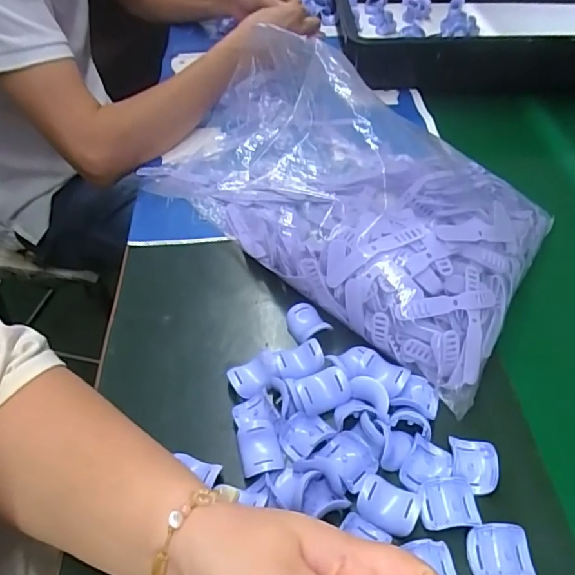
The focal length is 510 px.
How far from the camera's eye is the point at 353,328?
0.430 metres

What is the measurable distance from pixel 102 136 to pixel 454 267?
41.0 centimetres

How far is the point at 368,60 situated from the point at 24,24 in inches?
17.45

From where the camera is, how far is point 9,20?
542 mm

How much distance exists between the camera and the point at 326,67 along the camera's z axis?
486mm

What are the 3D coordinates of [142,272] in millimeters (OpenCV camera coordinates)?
(-144, -14, 509)

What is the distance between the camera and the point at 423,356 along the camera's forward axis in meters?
0.402

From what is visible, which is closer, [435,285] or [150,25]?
[435,285]

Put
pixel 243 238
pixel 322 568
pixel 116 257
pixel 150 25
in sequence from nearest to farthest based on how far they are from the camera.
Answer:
pixel 322 568, pixel 243 238, pixel 116 257, pixel 150 25

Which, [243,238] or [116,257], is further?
[116,257]

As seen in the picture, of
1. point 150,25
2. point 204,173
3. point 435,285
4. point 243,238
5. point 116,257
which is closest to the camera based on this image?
point 435,285

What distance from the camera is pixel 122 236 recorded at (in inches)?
30.03

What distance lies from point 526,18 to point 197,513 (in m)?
1.140

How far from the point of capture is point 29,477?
0.297 meters

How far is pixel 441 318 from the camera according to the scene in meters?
0.403

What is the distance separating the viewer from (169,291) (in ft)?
1.599

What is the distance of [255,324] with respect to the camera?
45.6 cm

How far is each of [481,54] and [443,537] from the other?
2.112 ft

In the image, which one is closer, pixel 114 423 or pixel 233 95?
pixel 114 423

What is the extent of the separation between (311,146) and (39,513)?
46.0cm

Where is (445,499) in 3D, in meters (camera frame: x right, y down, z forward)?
(0.105, 0.140, 0.338)

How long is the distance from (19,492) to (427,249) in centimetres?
32.9

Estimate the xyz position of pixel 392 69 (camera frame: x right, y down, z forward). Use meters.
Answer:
(0.156, -0.321, 0.754)
